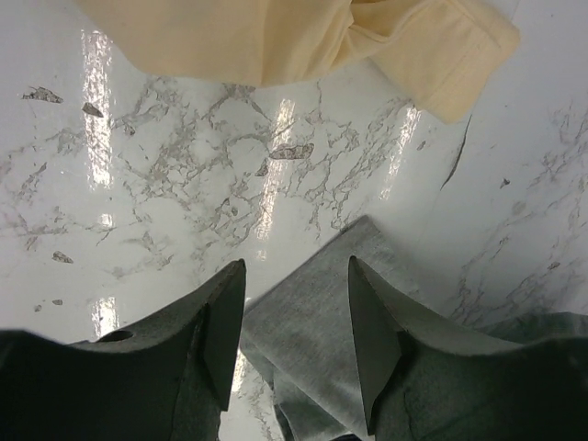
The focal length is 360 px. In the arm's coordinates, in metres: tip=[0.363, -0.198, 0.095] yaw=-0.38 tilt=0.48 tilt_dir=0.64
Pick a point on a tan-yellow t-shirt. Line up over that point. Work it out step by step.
Tan-yellow t-shirt: at (277, 38)
Spot straight below the gripper: (260, 193)
Error right in the picture: about 0.006 m
Error up in the picture: about 0.085 m
Picture right, in the arm's axes = (cos(yaw), sin(yaw)) = (cos(-0.38), sin(-0.38)) = (0.929, -0.371)
Picture up, in the arm's axes = (-sin(yaw), cos(yaw)) = (0.371, 0.929)
Move = error right * picture right + error up * picture up = 0.006 * (0.929, -0.371) + 0.085 * (0.371, 0.929) = (0.037, 0.077) m
Target = tip + move = (0.363, -0.198) + (0.037, 0.077) = (0.400, -0.121) m
Distance to move = sqrt(0.037^2 + 0.077^2) = 0.085 m
Lined up already (within 0.02 m)? 0.085 >= 0.02, so no
